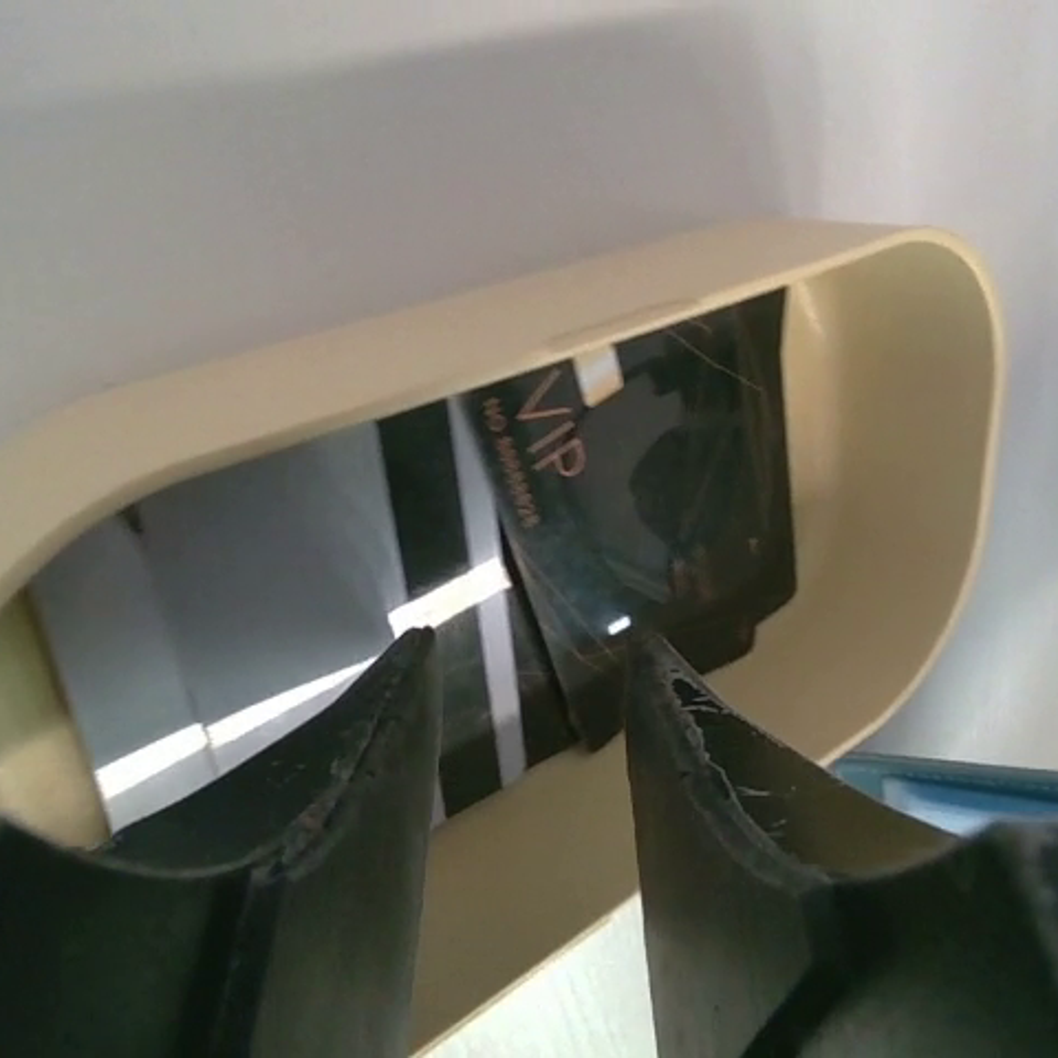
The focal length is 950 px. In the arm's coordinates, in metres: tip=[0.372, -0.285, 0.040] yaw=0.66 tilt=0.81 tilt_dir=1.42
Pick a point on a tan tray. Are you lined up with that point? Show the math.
Tan tray: at (895, 336)
Going straight down, the gripper lands at: (464, 605)
Offset right in the image ≈ 0.088 m
Offset up in the image ≈ 0.040 m
Image right, in the arm's axes = (cos(yaw), sin(yaw)) = (cos(0.66), sin(0.66)) = (0.790, 0.613)
Image up, in the arm's axes = (-sin(yaw), cos(yaw)) = (-0.613, 0.790)
Move = offset right × image right + offset up × image up = 0.088 × (0.790, 0.613) + 0.040 × (-0.613, 0.790) = (0.045, 0.086) m
Target = tip + move = (0.372, -0.285) + (0.045, 0.086) = (0.417, -0.199) m
Length of the move = √(0.045² + 0.086²) = 0.097 m
Lined up (within 0.02 m)? 0.097 ≥ 0.02, so no
